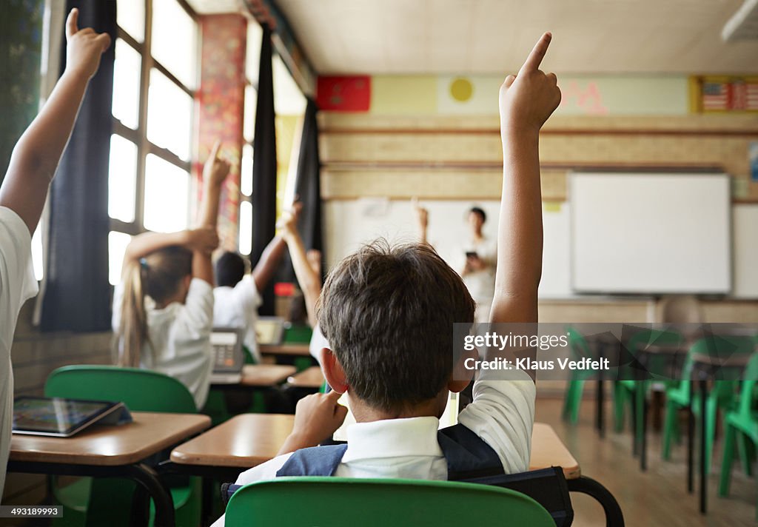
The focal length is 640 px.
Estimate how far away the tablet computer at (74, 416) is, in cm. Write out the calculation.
Opposite edges: (12, 411), (120, 418)
Physical size ~ 22.8 cm
Apparent size = sqrt((120 - 12)**2 + (418 - 411)**2) = 108 px
Distance = focal length * physical size / apparent size = 640 * 22.8 / 108 = 135.1 cm
